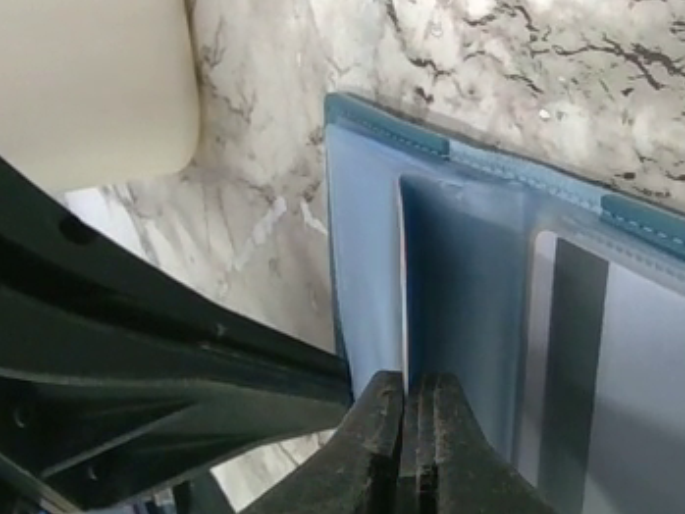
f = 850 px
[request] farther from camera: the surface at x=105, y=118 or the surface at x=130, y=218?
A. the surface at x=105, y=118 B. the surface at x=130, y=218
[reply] B
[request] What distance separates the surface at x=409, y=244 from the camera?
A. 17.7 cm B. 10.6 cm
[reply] A
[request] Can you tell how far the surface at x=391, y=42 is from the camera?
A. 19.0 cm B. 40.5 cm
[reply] A
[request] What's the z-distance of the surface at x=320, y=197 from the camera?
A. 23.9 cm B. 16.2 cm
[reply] A
